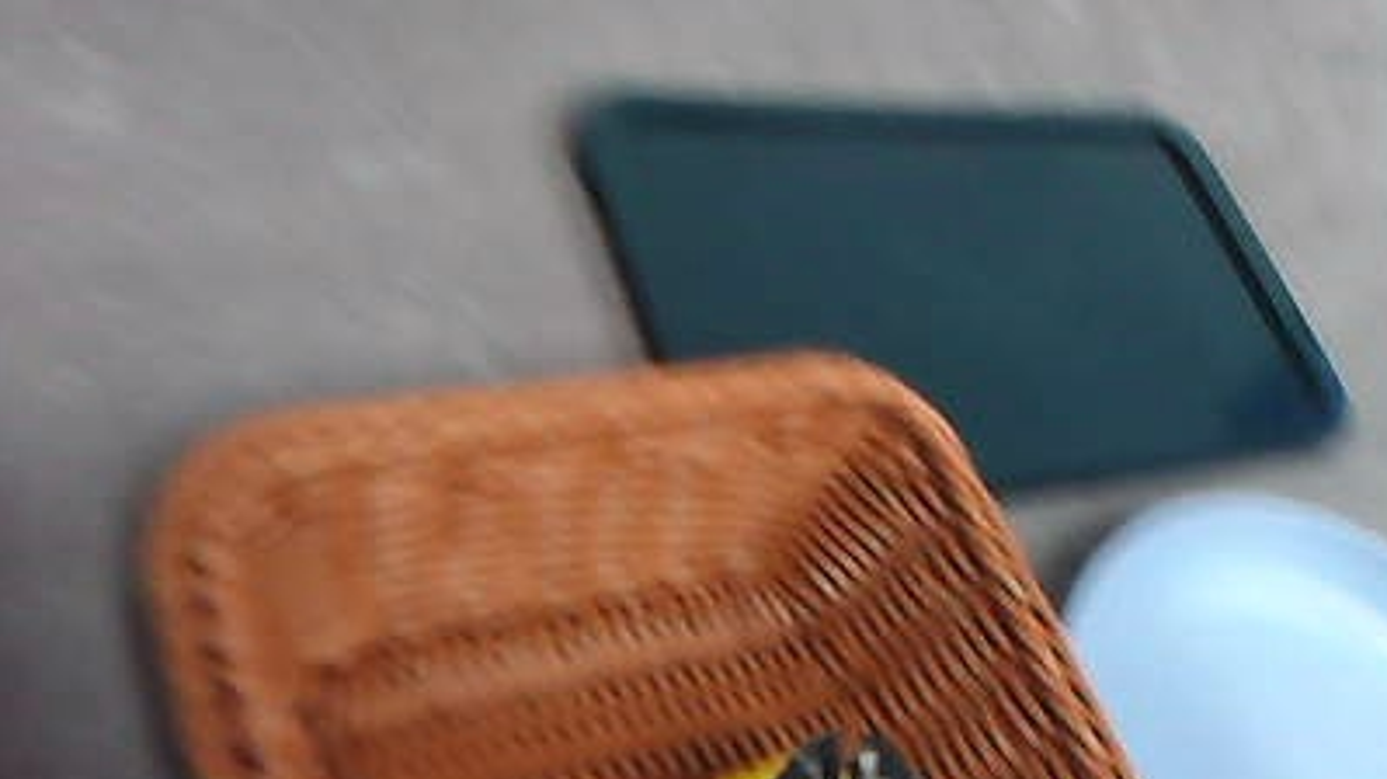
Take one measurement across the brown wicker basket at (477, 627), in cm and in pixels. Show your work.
Actual size ≈ 20.2 cm
Edge pixels: (181, 731), (1095, 713)
Apparent size = √((1095 − 181)² + (731 − 713)²) = 914 px
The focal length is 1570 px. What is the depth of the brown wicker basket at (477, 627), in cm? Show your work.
Depth = focal length × actual size ÷ apparent size = 1570 × 20.2 ÷ 914 = 34.7 cm
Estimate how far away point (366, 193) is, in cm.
45.5
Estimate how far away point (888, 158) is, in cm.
55.7
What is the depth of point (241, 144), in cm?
44.6
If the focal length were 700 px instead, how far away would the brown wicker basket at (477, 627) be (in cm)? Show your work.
Depth = focal length × actual size ÷ apparent size = 700 × 20.2 ÷ 914 = 15.5 cm
